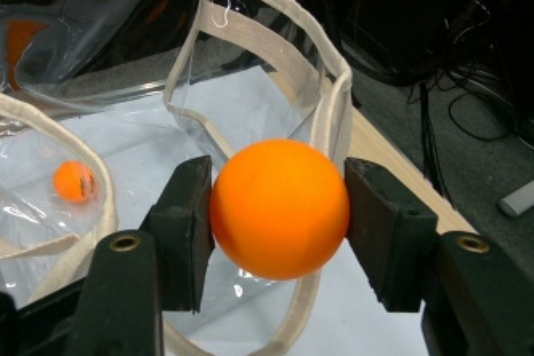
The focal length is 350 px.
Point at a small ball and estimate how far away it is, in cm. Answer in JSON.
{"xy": [74, 182], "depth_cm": 31.3}
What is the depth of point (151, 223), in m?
0.072
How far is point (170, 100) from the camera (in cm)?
36.3
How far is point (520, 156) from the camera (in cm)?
135.4
